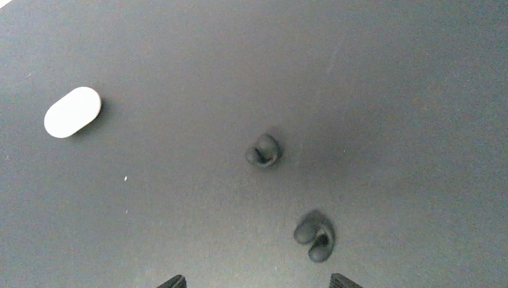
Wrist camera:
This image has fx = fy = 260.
1. To be at the white charging case seen at (75, 110), must the black earbud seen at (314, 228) go farther from the camera or closer to it?
(1) farther (2) closer
(1)
2. To get the black earbud over to the white charging case seen at (75, 110), would it have to go right or left in the image?
(1) right (2) left
(2)
3. On screen, is the white charging case seen at (75, 110) positioned down or up compared with the black earbud?
(1) up (2) down
(1)
